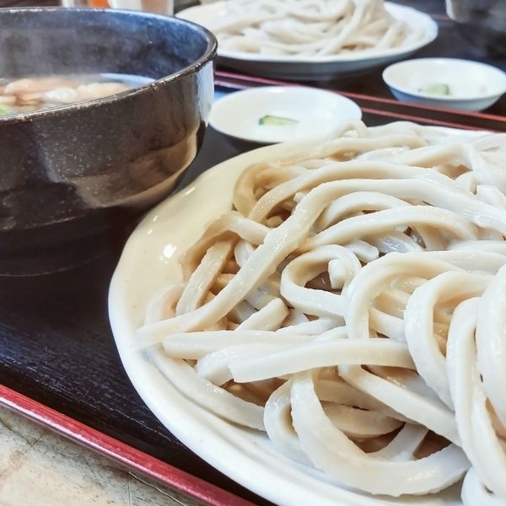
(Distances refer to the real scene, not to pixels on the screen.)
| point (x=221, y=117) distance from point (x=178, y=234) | 145 millimetres. |
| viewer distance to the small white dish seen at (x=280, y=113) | 598 millimetres. |
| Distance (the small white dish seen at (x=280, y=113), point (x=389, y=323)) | 257 millimetres. |
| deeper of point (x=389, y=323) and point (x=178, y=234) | Point (x=178, y=234). |
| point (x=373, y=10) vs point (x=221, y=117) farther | Point (x=373, y=10). |
